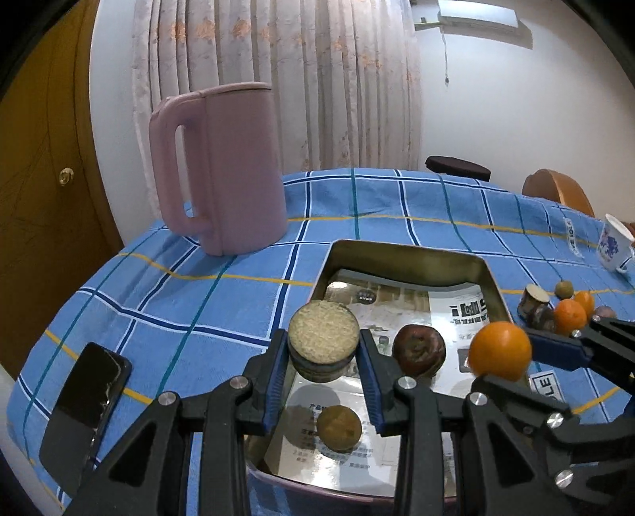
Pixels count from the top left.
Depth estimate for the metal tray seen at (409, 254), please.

216 mm

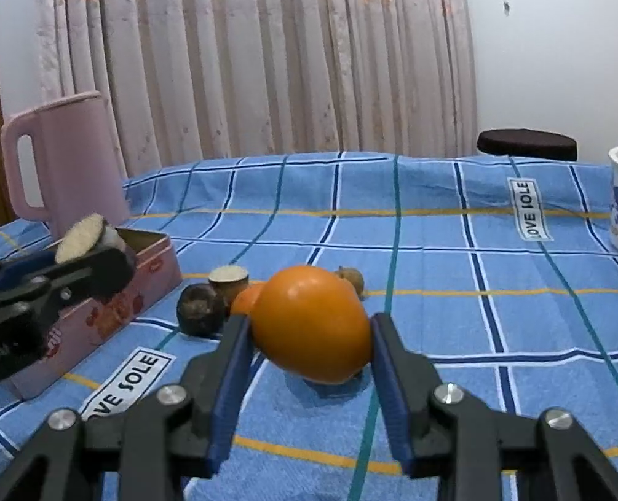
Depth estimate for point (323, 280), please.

111 mm

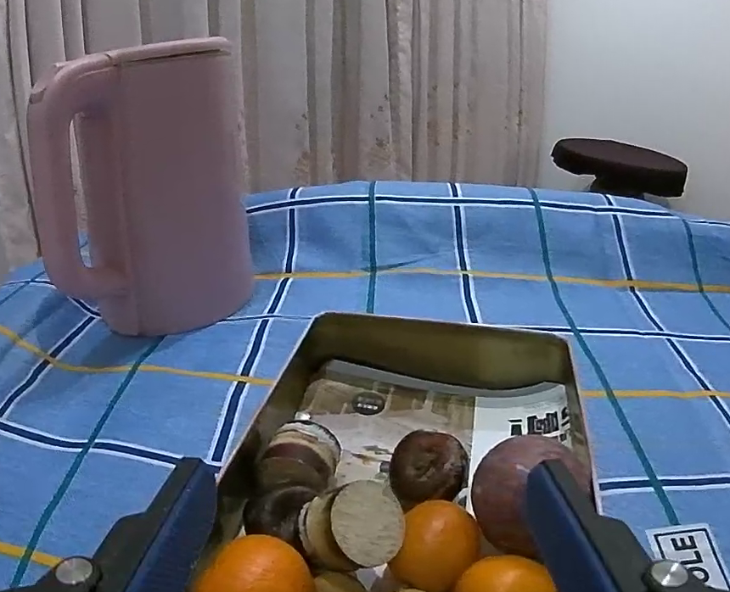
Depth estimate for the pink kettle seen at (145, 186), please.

332 mm

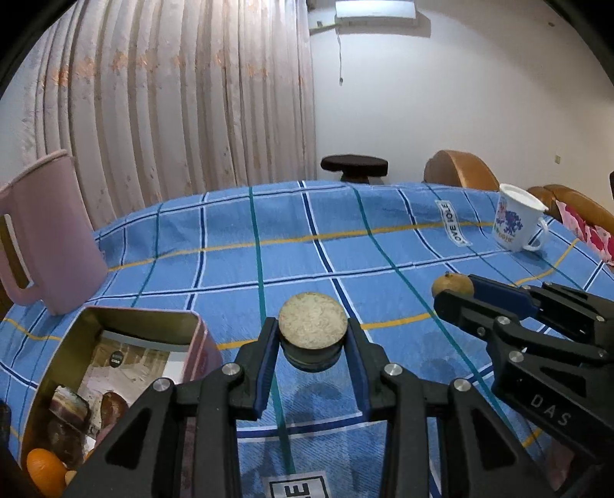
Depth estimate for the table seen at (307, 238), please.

319 mm

